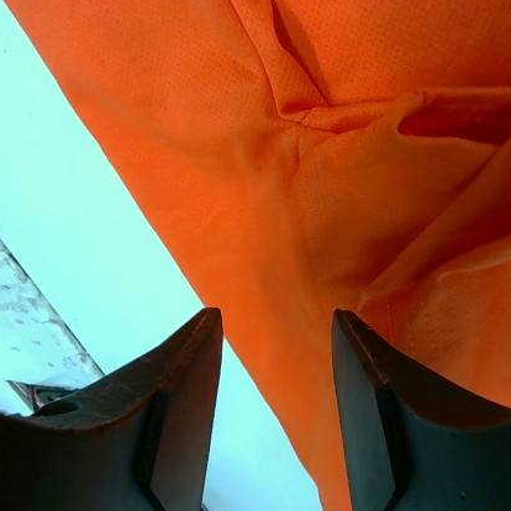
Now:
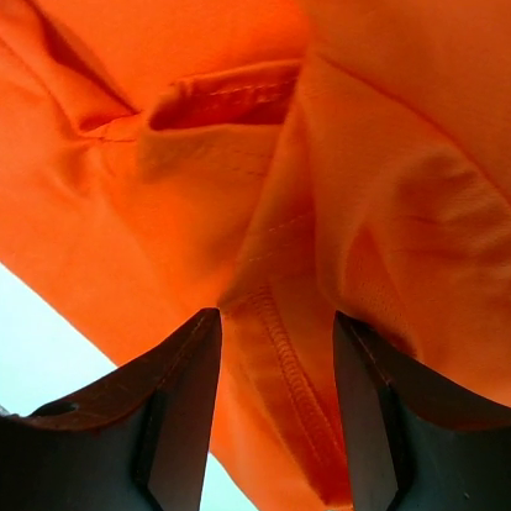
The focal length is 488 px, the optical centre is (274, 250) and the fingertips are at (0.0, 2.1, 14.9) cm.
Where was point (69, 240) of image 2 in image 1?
[221, 207]
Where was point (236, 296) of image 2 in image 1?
[377, 291]
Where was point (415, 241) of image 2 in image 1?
out of view
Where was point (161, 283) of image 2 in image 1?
[300, 264]
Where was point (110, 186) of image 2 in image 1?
[288, 167]
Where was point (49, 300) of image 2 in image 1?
[179, 259]
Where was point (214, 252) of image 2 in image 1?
[371, 247]
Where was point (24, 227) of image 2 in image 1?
[181, 188]
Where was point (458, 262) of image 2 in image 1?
out of view
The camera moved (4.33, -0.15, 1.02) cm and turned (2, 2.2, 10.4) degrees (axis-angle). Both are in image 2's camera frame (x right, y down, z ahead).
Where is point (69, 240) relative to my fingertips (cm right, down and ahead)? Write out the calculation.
Match in image 1: (221, 207)
Lens distortion: small
With the camera's turn undone = (221, 207) rotated by (-2, -2.2, -10.4) degrees = (197, 236)
Disparity in x = 197 - 69 = 128 px
Pixels from centre = 197 - 274 = -77 px
Depth = (focal length * move right - pixels from centre * move ahead) / disparity = (488 * 4.33 - (-77) * 1.02) / 128 = (2113.04 - (-78.54)) / 128 = 2191.58 / 128 = 17.1 cm
Right of the camera = (x - centre x) * depth / focal length = (69 - 274) * 17.1 / 488 = -7.2 cm
Down from the camera = (y - centre y) * depth / focal length = (240 - 250) * 17.1 / 488 = -0.4 cm
Offset = (right, down, depth) - fingertips = (-7.2, -0.4, 17.1) - (0.0, 2.1, 14.9) = (-7.2, -2.5, 2.2) cm
Would the fingertips close on that exact spot? no
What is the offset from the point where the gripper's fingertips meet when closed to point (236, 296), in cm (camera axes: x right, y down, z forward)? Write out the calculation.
Match in image 1: (377, 291)
Lens distortion: small
With the camera's turn undone = (377, 291) rotated by (-2, -2.2, -10.4) degrees = (365, 290)
Disparity in x = 365 - 236 = 129 px
Pixels from centre = 365 - 274 = 91 px
Depth = (focal length * move right - pixels from centre * move ahead) / disparity = (488 * 4.33 - 91 * 1.02) / 129 = (2113.04 - 92.82) / 129 = 2020.22 / 129 = 15.7 cm
Right of the camera = (x - centre x) * depth / focal length = (236 - 274) * 15.7 / 488 = -1.2 cm
Down from the camera = (y - centre y) * depth / focal length = (296 - 250) * 15.7 / 488 = 1.5 cm
Offset = (right, down, depth) - fingertips = (-1.2, 1.5, 15.7) - (0.0, 2.1, 14.9) = (-1.2, -0.6, 0.8) cm
Would the fingertips close on that exact spot? maybe
